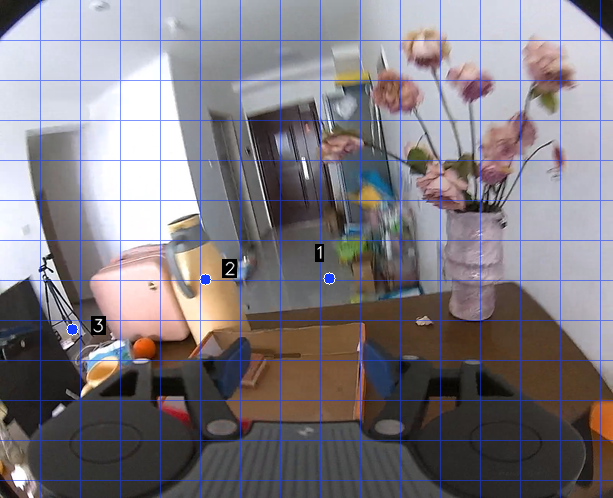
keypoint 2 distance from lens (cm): 56.6
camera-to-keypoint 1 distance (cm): 280.3
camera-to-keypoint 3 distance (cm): 202.0
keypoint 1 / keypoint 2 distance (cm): 227.8
